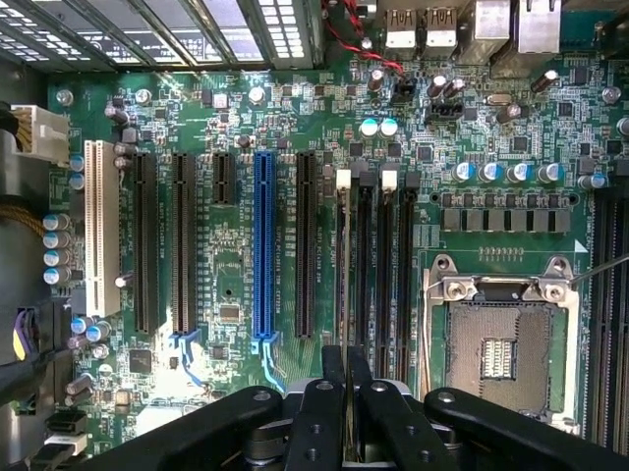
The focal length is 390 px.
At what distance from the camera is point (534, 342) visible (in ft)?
0.619

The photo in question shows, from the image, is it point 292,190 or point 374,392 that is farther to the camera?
point 292,190

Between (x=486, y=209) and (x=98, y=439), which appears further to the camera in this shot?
(x=98, y=439)

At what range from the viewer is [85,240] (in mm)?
185

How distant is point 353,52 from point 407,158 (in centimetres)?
5.9

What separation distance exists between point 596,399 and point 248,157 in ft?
0.690

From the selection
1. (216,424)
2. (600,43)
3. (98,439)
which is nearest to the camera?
(216,424)

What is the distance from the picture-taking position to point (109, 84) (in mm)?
197

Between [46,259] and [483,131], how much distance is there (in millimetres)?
227

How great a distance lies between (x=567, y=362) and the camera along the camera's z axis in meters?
0.189

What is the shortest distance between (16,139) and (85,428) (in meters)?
0.151

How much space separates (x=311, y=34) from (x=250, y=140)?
5.8 centimetres

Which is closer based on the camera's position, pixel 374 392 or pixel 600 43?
pixel 374 392

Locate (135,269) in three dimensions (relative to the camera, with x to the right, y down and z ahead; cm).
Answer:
(-8.8, 1.5, 19.0)

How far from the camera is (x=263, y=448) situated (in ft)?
0.307

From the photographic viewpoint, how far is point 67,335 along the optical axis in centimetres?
20.0

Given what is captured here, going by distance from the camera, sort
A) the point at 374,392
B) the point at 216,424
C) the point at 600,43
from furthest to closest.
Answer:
the point at 600,43 → the point at 374,392 → the point at 216,424

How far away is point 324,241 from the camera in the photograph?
19.4 centimetres

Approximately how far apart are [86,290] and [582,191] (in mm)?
251

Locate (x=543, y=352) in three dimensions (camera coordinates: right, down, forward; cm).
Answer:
(11.3, 5.6, 18.9)

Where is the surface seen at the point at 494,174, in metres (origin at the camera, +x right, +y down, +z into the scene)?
(0.085, -0.031, 0.182)

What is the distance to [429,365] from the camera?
19.2cm

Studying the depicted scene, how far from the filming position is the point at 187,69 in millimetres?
194
